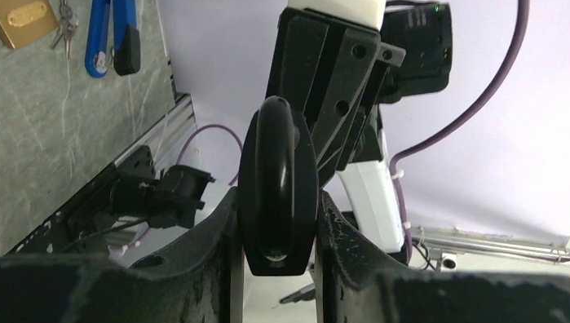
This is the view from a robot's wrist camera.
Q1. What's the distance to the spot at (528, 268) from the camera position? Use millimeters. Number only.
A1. 798

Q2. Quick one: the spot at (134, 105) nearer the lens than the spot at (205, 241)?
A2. nope

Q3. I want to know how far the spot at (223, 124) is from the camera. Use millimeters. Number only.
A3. 794

